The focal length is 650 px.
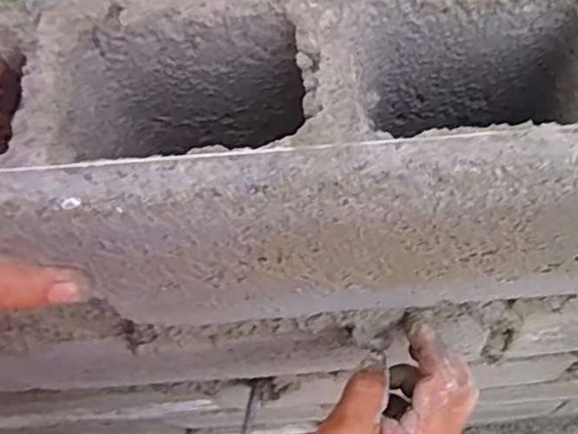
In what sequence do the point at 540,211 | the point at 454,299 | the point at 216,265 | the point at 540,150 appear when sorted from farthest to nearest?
the point at 454,299 > the point at 216,265 > the point at 540,211 > the point at 540,150

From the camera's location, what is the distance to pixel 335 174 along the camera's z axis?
9.32 inches

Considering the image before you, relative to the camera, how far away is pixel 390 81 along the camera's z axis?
0.304 metres

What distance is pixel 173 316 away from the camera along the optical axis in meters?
0.407

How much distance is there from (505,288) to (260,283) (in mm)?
145

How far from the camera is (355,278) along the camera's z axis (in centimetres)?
34.3

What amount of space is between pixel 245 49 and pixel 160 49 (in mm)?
34

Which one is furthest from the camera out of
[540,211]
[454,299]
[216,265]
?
[454,299]

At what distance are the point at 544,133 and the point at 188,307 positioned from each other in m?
0.235

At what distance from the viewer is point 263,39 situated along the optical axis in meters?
0.278

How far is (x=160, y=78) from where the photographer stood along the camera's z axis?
305mm

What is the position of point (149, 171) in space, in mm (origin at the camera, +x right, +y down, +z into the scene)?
(-48, -16, 251)

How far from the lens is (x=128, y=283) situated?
13.41 inches

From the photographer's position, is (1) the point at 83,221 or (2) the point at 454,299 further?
(2) the point at 454,299

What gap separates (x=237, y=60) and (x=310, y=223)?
3.19 inches

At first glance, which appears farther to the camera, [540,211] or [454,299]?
[454,299]

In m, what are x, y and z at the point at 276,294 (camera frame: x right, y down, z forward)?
(-0.005, 0.043, 0.372)

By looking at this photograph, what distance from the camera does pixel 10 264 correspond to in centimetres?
30.7

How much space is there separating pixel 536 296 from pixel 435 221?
166 millimetres

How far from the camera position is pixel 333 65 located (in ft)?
0.821

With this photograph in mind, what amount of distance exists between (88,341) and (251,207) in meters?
0.258

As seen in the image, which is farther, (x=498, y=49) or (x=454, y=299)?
(x=454, y=299)

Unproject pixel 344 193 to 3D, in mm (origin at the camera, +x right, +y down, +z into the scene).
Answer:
(21, -9, 240)
